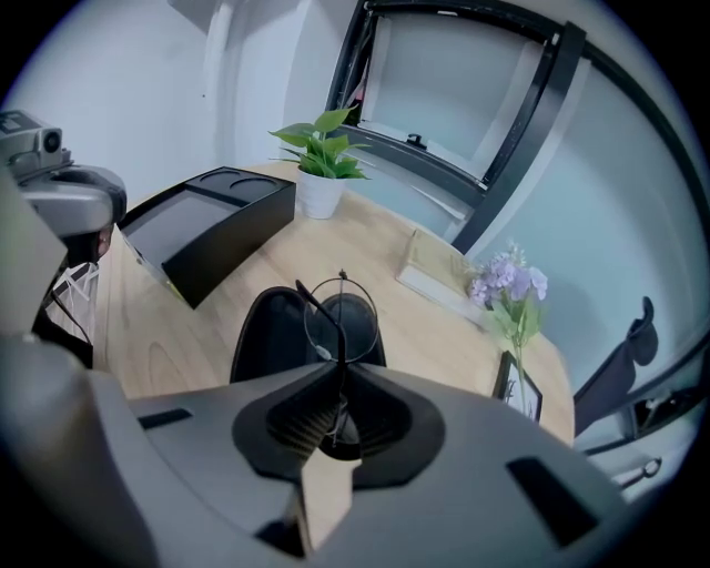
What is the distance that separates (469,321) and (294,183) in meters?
0.416

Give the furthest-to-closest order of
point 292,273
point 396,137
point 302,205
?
1. point 396,137
2. point 302,205
3. point 292,273

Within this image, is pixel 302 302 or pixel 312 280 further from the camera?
pixel 312 280

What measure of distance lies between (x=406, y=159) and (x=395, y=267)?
628 millimetres

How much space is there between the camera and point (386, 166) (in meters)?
0.728

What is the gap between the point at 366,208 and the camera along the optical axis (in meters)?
0.462

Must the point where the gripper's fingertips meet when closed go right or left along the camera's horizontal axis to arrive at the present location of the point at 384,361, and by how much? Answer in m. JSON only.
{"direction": "right", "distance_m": 0.040}

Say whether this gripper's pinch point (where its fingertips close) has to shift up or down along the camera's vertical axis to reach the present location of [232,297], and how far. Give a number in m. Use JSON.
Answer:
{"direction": "up", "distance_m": 0.034}

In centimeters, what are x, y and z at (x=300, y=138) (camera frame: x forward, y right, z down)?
(24.9, -9.2, -27.1)

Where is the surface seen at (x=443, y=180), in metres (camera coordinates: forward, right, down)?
(0.581, 0.390, -0.429)

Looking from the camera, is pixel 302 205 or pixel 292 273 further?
pixel 302 205

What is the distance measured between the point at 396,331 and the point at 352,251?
6.59 inches

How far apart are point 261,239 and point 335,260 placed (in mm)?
131

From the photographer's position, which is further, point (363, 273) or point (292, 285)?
point (363, 273)

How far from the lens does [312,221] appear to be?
0.348 meters

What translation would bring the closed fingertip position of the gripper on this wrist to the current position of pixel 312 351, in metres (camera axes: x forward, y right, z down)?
(0.058, -0.031, 0.017)

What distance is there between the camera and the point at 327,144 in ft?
0.803

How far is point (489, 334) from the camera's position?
0.266 m

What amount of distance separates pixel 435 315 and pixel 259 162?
1.169m

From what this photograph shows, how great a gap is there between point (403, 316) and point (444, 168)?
68.5 centimetres

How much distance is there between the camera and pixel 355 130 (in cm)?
67.8

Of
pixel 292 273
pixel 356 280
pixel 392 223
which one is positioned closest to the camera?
pixel 292 273

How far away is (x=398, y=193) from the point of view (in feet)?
2.519

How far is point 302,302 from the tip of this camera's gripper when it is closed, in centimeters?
10.5

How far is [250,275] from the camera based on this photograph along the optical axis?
0.734ft

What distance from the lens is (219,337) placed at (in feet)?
0.523

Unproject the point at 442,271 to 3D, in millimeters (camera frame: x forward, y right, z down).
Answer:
(272, 163, -21)
